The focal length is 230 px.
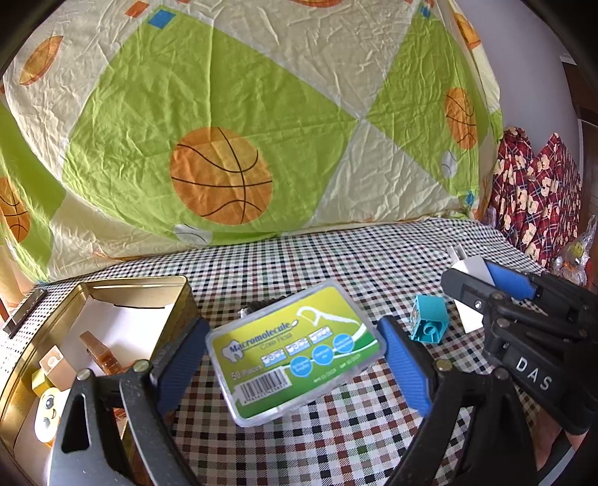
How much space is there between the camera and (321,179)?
35.9 centimetres

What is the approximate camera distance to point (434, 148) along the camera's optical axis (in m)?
0.38

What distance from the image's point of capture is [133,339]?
19.6cm

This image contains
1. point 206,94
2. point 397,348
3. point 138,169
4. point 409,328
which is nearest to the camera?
point 397,348

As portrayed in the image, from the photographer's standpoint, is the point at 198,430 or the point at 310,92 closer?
the point at 198,430

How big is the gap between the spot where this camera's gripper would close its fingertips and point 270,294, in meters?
0.15

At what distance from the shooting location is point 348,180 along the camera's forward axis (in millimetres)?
370

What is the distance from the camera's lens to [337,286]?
4.67 inches

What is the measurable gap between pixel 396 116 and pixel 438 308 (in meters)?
0.35

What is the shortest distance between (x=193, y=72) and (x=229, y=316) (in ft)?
1.13

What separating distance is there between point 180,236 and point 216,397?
0.29 metres

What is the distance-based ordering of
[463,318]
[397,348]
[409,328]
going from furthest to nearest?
1. [409,328]
2. [463,318]
3. [397,348]

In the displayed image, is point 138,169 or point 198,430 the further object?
point 138,169

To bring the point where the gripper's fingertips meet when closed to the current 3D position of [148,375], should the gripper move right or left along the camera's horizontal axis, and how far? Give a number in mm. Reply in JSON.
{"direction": "left", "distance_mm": 53}

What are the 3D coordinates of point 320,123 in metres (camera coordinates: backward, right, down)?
(-0.316, 0.045, -0.208)

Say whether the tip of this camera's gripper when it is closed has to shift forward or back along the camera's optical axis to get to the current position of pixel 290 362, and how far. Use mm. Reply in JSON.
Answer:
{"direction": "back", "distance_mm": 39}

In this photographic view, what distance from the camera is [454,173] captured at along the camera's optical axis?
0.41 metres

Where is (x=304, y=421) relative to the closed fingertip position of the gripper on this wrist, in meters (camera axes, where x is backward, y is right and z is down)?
(-0.003, 0.009, 0.086)

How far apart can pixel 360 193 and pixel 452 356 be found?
0.31 meters

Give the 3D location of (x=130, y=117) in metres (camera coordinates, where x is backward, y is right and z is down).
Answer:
(-0.229, -0.242, -0.207)

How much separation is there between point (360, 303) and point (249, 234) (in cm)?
22.0

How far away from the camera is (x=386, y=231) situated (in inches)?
15.98

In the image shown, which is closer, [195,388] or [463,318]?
[463,318]

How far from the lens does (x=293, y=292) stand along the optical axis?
0.28 meters

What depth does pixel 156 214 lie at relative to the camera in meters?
0.32

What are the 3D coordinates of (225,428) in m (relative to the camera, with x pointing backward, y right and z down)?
(-0.127, -0.049, 0.128)

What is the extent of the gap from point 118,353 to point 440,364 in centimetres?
27.4
